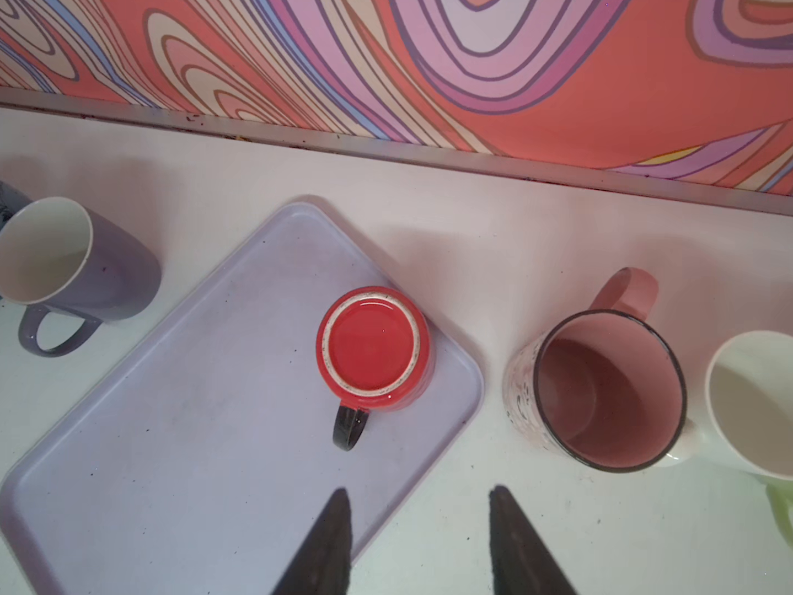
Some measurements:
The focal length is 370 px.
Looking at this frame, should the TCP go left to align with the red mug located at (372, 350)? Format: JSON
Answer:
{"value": true}
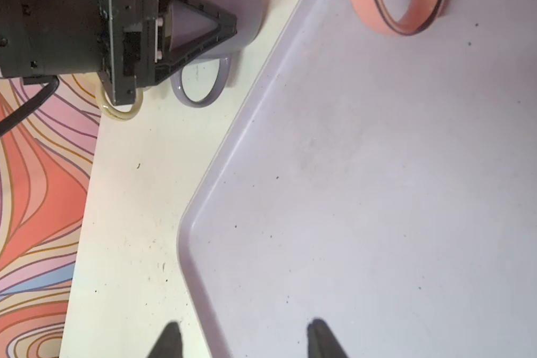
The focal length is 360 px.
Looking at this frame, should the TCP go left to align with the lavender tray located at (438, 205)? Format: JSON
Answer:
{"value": false}
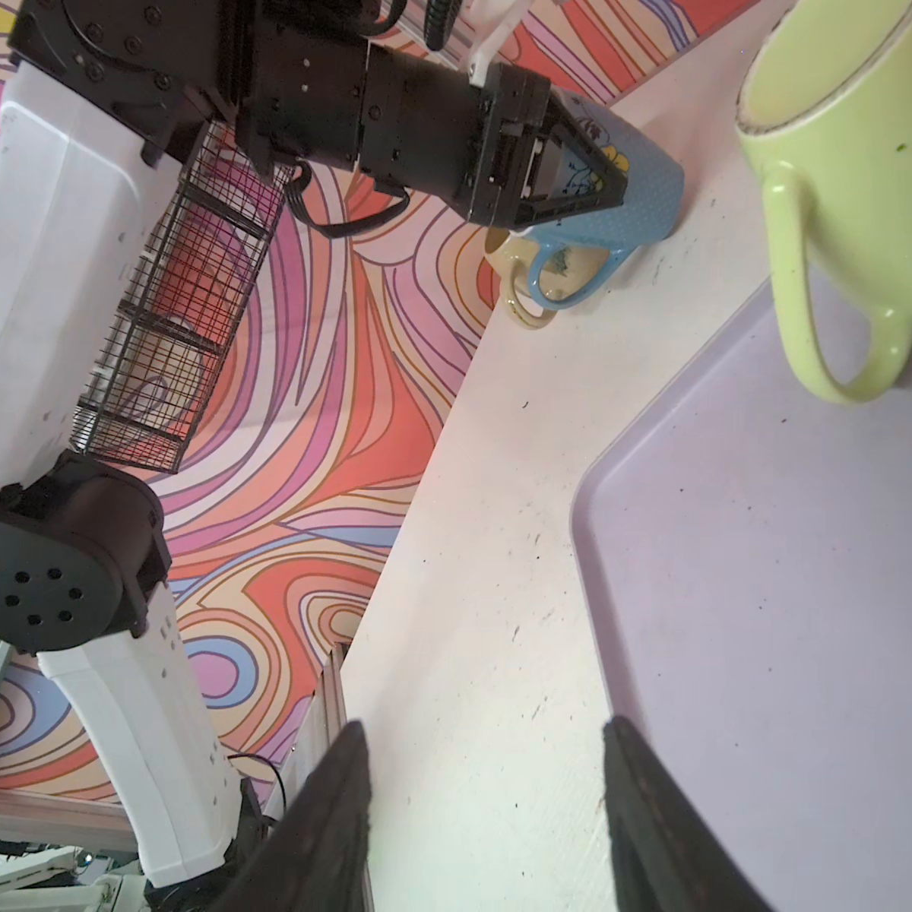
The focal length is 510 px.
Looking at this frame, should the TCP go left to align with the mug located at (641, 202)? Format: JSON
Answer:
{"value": false}
